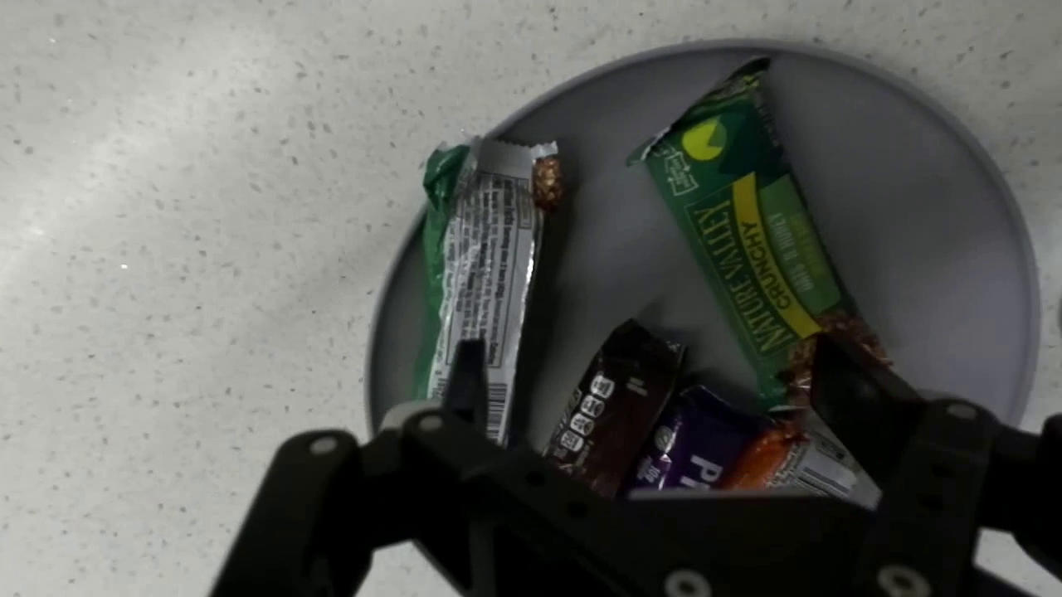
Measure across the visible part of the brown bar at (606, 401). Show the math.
Real size ≈ 3.2 cm
Edges: (577, 386), (654, 426)
Size in the image = sqrt((654 - 577)^2 + (426 - 386)^2) = 87 px
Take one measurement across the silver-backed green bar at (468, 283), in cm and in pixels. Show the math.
Real size ≈ 3.6 cm
Edges: (427, 276), (528, 294)
Size in the image = sqrt((528 - 427)^2 + (294 - 276)^2) = 103 px
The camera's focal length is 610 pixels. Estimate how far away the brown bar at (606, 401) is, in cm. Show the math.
Depth = focal length * real size / size in the image = 610 * 3.2 / 87 = 22.4 cm
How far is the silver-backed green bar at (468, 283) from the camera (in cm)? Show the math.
Depth = focal length * real size / size in the image = 610 * 3.6 / 103 = 21.3 cm
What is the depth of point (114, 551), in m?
0.260
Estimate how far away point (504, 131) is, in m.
0.214
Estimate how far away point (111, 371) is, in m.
0.235
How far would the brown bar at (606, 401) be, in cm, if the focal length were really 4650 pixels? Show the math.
Depth = focal length * real size / size in the image = 4650 * 3.2 / 87 = 171.0 cm
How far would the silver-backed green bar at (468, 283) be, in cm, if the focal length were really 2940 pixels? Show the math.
Depth = focal length * real size / size in the image = 2940 * 3.6 / 103 = 102.8 cm
